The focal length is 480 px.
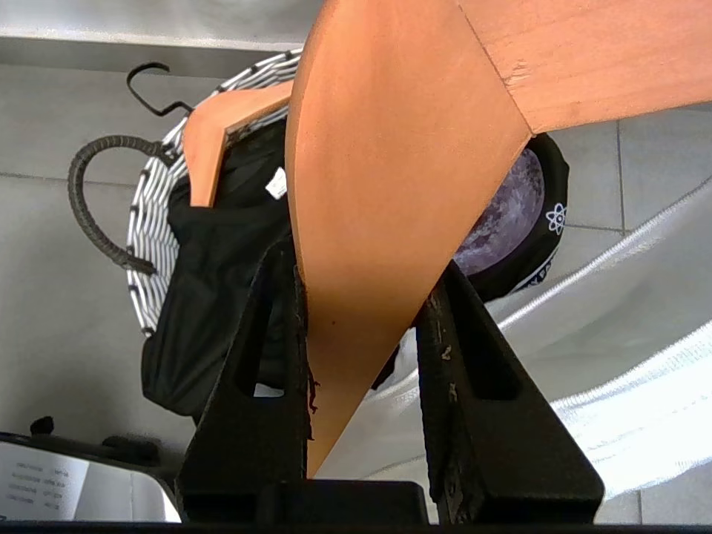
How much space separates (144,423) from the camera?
2.284 feet

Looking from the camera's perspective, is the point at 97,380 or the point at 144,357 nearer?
the point at 144,357

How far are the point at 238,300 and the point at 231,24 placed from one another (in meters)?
0.57

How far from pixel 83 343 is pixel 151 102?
447 millimetres

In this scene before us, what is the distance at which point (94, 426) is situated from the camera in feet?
2.28

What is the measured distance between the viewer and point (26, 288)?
0.77m

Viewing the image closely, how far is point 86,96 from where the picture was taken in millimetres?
876

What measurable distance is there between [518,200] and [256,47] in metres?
0.62

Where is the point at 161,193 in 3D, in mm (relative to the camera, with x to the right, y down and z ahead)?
(-194, -73, 469)

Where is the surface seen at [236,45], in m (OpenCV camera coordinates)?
(-0.203, -0.375, 0.806)

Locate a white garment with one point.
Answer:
(656, 334)

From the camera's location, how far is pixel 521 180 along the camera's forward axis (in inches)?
14.57

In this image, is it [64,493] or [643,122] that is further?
[643,122]

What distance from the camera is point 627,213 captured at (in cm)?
78.2

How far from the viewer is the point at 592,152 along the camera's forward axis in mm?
817

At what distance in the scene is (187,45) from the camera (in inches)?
32.07

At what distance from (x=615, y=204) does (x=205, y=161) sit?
647 millimetres

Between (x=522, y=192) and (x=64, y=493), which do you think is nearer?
(x=522, y=192)
